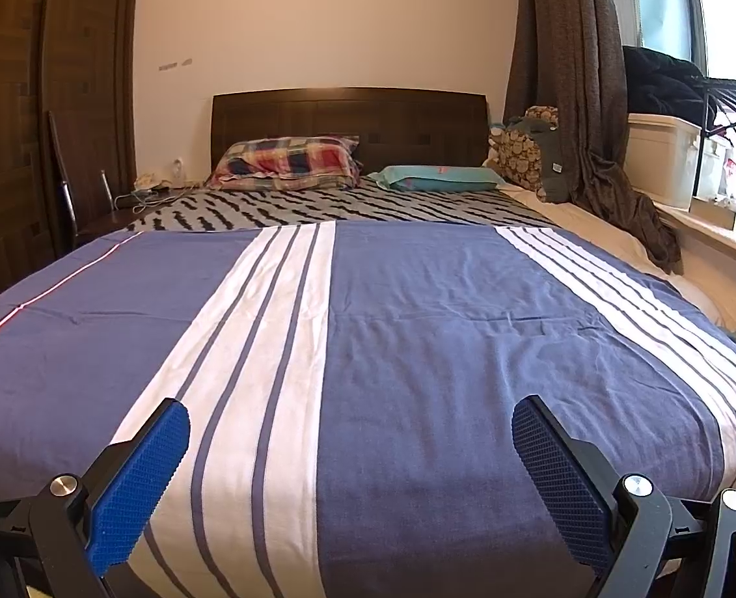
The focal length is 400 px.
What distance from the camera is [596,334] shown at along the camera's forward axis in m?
0.523

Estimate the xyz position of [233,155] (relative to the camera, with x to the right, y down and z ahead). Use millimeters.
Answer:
(-604, -655, 1671)

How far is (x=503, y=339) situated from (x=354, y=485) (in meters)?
0.299

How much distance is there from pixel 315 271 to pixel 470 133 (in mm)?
1608

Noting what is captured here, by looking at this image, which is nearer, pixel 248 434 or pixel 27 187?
pixel 248 434

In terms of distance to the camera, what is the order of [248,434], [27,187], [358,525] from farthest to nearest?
[27,187] → [248,434] → [358,525]

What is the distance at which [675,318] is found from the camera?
56.0 centimetres

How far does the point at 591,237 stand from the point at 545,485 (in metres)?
1.204

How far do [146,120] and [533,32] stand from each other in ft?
7.333

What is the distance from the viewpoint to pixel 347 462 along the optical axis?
311 millimetres

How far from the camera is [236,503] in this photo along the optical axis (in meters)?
0.278

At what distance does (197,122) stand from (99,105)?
0.588 metres

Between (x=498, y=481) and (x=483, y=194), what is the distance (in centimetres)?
152.7

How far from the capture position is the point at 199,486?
0.927 feet

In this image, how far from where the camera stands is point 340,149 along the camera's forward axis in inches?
65.57

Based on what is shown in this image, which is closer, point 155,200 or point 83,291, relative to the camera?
point 83,291

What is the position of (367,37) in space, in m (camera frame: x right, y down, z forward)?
(0.013, -1.385, 1.805)

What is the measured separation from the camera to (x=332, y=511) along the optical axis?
280 millimetres

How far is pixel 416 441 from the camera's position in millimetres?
331

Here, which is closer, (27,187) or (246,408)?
(246,408)

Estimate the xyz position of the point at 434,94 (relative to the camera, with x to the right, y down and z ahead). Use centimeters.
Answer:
(35.8, -106.3, 188.6)

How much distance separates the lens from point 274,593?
0.283 m

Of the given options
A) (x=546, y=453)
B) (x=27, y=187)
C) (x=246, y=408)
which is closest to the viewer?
(x=546, y=453)
